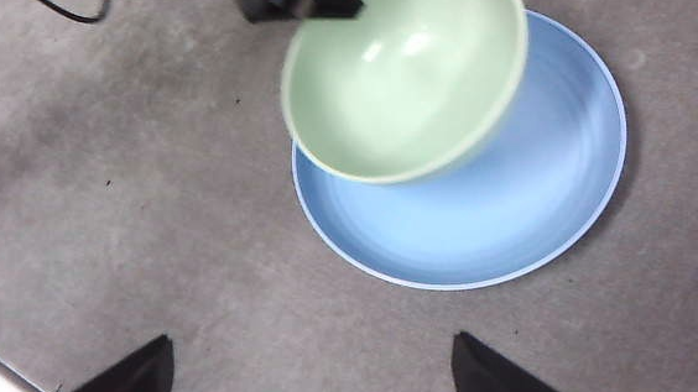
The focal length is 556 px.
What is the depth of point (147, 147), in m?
0.448
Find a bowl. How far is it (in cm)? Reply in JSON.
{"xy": [406, 61], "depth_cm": 34.9}
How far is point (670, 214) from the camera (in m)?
0.317
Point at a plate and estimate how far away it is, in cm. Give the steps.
Pixel: (486, 209)
Edges: (334, 251), (620, 91)
Apparent size = √((620 - 334)² + (251 - 91)²) = 328 px
Actual size ≈ 19.1 cm
Depth = focal length · actual size / apparent size = 556 · 19.1 / 328 = 32.4 cm
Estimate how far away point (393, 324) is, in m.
0.339
